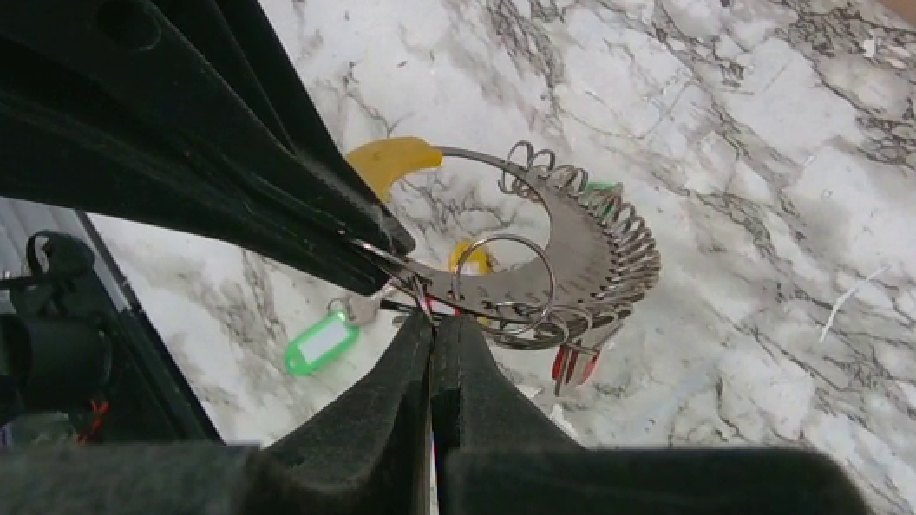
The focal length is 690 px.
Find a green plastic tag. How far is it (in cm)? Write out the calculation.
Pixel: (332, 337)
Opposite edges: (286, 368), (350, 323)
Size in the image = √((350 - 286)² + (368 - 323)²) = 78 px
Real size ≈ 4.6 cm
Distance = focal length × real size / size in the image = 690 × 4.6 / 78 = 40.7 cm
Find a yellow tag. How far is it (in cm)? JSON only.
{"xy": [386, 160], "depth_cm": 19.9}
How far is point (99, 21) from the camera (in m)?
0.107
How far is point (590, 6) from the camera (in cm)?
36.0
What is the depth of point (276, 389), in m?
0.409
